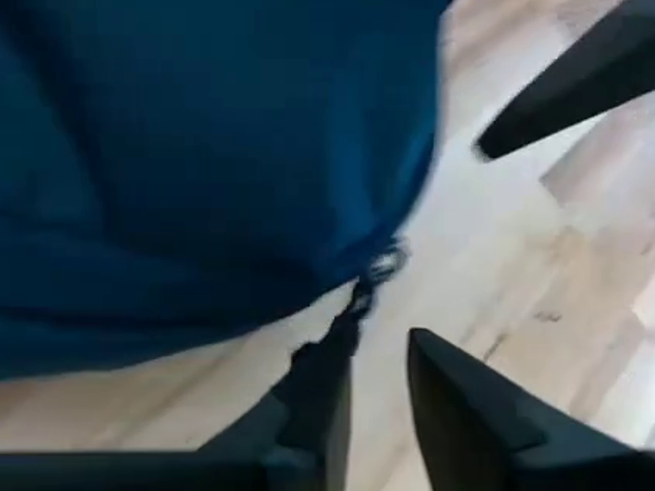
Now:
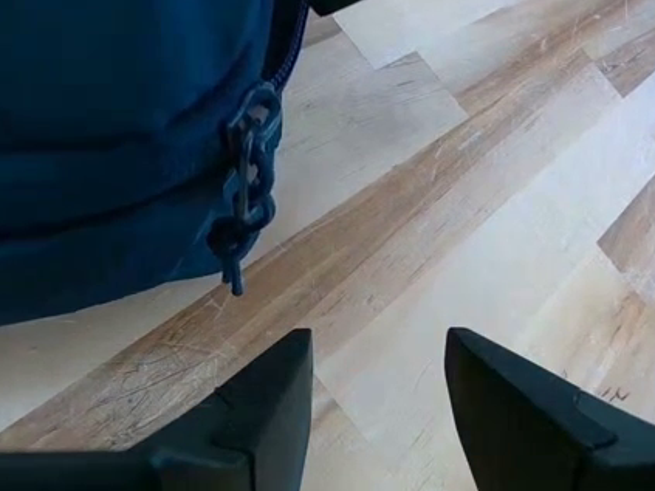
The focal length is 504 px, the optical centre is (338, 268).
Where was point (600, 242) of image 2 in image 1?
[542, 178]
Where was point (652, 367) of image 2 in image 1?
[584, 295]
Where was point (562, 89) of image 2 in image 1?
[515, 31]
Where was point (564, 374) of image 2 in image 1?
[499, 295]
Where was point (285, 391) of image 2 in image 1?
on the gripper
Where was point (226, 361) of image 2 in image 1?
hidden
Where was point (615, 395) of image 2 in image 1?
[548, 317]
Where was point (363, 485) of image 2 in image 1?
hidden
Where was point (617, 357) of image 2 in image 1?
[551, 283]
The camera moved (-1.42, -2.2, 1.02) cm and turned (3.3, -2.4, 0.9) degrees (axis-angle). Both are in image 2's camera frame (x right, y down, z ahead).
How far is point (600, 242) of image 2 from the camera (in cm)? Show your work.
Same point in image 1: (542, 178)
Lens distortion: small
With the camera's turn undone = (542, 178) rotated by (-3.3, 2.4, -0.9) degrees = (564, 203)
Shift in y = 203 - 242 = -39 px
Pixels from centre = 203 - 268 = -65 px
Depth = (focal length * move down - pixels from centre * move ahead) / shift = (504 * (-2.2) - (-65) * 1.02) / (-39) = (-1108.8 - (-66.3)) / (-39) = -1042.5 / (-39) = 26.7 cm
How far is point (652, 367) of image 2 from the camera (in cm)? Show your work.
Same point in image 1: (584, 295)
Lens distortion: small
With the camera's turn undone = (584, 295) rotated by (-3.3, 2.4, -0.9) degrees = (613, 321)
Shift in y = 321 - 367 = -46 px
Pixels from centre = 321 - 268 = 53 px
Depth = (focal length * move down - pixels from centre * move ahead) / shift = (504 * (-2.2) - 53 * 1.02) / (-46) = (-1108.8 - 54.06) / (-46) = -1162.86 / (-46) = 25.3 cm
